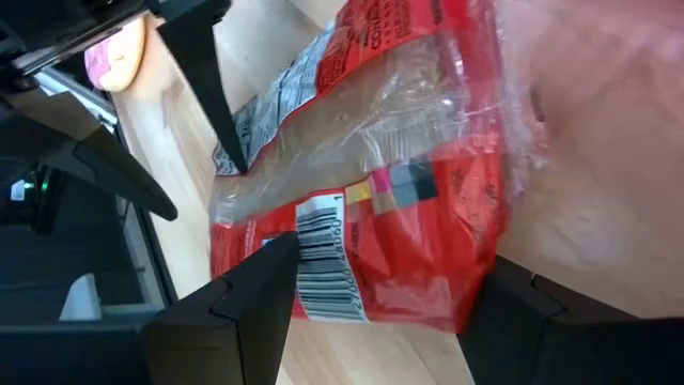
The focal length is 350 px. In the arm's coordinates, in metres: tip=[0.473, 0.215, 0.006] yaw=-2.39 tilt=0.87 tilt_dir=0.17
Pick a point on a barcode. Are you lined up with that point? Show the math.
Barcode: at (320, 231)
Spot straight below the gripper: (373, 251)
Error right in the image ≈ -0.007 m
Error up in the image ≈ 0.006 m
Image right, in the arm's axes = (cos(yaw), sin(yaw)) = (cos(-2.39), sin(-2.39)) = (-0.731, -0.683)
Image up, in the arm's axes = (-sin(yaw), cos(yaw)) = (0.683, -0.731)
Move = error right · image right + error up · image up = -0.007 · (-0.731, -0.683) + 0.006 · (0.683, -0.731) = (0.009, 0.000) m
Goal = tip + move = (0.473, 0.215) + (0.009, 0.000) = (0.482, 0.215) m
Distance to move = √(0.009² + 0.000²) = 0.009 m
Lined up (within 0.02 m)? 0.009 < 0.02, so yes
